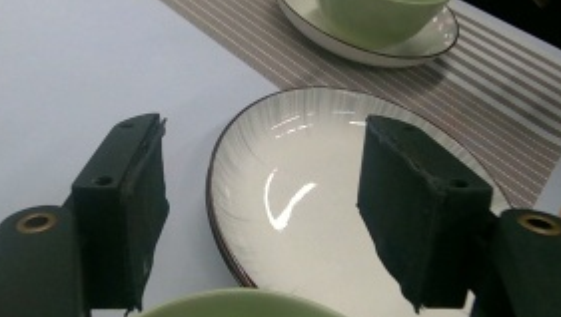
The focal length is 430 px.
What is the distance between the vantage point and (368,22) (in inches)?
14.38

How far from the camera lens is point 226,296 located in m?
0.14

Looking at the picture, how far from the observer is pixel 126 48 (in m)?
0.34

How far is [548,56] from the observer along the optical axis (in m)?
0.50

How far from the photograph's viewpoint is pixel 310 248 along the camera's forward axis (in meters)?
0.25

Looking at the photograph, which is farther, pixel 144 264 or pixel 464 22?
pixel 464 22

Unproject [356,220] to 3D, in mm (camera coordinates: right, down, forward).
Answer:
(46, 38, 272)

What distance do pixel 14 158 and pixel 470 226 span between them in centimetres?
25.8

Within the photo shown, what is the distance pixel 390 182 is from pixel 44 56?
1.004 ft

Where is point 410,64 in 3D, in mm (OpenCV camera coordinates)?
(109, -80, 380)

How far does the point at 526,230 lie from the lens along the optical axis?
7.4 cm

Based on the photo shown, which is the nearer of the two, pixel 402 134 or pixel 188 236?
pixel 402 134

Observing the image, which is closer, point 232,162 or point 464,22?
point 232,162

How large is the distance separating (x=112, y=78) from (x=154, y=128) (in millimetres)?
239

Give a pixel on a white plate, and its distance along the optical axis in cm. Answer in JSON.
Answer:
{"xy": [312, 206], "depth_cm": 27.0}

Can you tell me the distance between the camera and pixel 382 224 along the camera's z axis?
0.331 feet

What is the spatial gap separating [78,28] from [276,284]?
0.871ft

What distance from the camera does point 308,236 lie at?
0.26m
